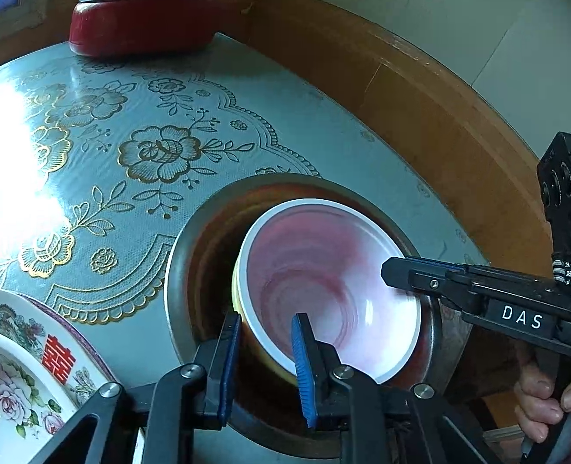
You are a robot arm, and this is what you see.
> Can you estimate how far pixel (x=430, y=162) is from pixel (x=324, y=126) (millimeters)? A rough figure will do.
807
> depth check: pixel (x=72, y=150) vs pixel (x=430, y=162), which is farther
pixel (x=430, y=162)
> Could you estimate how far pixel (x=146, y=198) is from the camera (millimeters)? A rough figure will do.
220
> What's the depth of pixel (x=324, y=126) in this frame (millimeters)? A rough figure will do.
408
